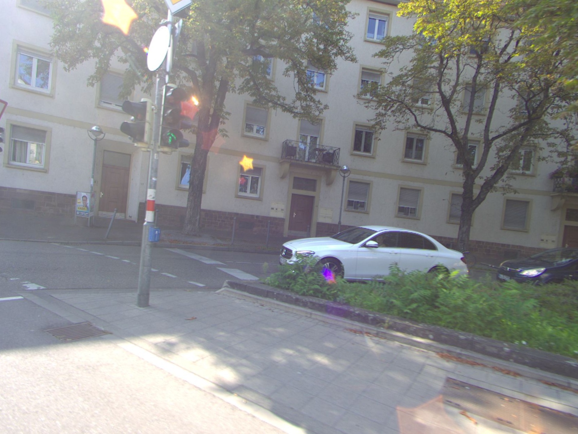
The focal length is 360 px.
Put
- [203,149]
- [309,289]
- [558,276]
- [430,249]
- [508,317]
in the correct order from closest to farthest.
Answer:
[508,317] → [309,289] → [430,249] → [558,276] → [203,149]

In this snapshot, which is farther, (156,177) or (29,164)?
(156,177)

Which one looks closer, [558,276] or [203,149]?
[558,276]

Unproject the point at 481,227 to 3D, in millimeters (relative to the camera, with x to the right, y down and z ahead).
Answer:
(10890, 577, 20762)

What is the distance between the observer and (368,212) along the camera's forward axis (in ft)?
66.7

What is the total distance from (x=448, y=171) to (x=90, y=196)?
60.0 feet

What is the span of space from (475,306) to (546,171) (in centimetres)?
2001

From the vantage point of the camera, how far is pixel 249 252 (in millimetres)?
13047

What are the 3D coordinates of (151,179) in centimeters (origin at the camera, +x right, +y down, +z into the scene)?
(-654, -170, 1663)

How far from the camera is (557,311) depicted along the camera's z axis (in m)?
6.20

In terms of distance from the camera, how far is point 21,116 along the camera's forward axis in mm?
13832

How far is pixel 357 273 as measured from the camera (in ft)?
27.3

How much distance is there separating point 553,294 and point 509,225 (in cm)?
1525

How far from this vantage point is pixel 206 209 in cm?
1782

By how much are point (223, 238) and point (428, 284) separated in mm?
10474

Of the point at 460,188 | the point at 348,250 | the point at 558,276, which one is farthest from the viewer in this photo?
the point at 460,188

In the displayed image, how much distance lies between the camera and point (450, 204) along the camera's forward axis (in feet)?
68.1

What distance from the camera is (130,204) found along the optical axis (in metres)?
16.6

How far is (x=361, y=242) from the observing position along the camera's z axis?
8.43 metres

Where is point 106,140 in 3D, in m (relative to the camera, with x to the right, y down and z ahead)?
(-8.15, -3.30, 15.62)

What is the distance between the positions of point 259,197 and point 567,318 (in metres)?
14.7

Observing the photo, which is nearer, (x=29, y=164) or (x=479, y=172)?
(x=29, y=164)

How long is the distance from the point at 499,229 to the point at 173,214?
58.6 feet
